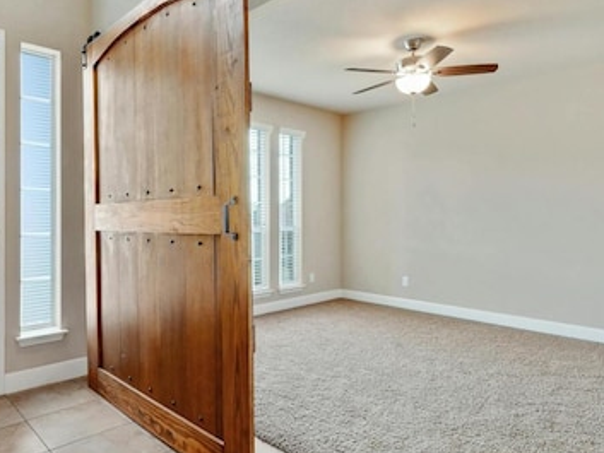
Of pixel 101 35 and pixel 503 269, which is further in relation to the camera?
pixel 503 269

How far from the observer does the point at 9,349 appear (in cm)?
282

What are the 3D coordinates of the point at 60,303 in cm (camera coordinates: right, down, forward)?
(-175, 55, 304)

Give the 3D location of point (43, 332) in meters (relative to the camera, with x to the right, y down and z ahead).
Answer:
(-1.82, 0.74, 2.95)

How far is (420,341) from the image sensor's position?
447cm

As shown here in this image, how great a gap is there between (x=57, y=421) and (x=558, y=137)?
5.13 m

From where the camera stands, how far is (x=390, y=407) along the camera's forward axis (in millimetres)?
2908

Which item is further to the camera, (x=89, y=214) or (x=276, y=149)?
(x=276, y=149)

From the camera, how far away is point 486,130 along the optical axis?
5.26 m

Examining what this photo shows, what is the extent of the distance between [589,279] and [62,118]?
502 centimetres

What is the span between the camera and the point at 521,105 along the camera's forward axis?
16.5 ft

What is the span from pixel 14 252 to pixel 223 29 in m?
2.11

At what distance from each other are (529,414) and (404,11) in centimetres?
287

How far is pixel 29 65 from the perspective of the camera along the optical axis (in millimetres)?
2908

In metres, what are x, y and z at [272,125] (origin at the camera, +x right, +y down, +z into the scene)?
(-0.40, -1.29, 5.57)

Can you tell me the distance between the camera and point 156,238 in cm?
236

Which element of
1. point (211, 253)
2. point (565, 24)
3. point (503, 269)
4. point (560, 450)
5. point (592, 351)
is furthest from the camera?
point (503, 269)

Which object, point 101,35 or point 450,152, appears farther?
point 450,152

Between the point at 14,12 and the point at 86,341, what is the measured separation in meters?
2.35

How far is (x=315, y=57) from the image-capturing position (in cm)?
421

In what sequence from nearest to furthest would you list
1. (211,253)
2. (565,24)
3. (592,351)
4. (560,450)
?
(211,253) → (560,450) → (565,24) → (592,351)

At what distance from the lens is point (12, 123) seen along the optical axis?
110 inches

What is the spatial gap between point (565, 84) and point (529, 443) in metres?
3.74
